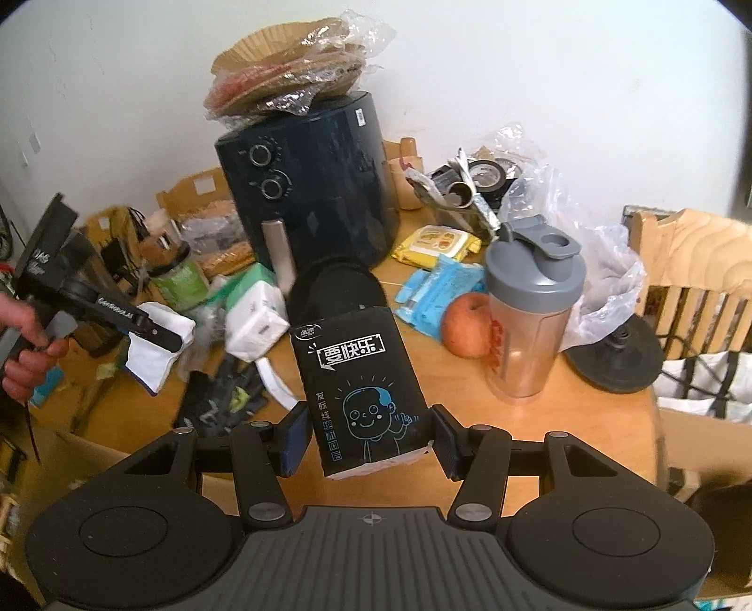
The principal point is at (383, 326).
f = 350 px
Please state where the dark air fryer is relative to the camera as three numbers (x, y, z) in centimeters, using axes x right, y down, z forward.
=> (-7.6, -21.8, 45.6)
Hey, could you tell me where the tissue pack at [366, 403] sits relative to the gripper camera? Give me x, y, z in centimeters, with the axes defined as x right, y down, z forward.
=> (-0.2, 2.9, 12.9)
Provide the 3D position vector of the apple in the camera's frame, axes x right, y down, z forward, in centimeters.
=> (10.9, -0.4, 39.8)
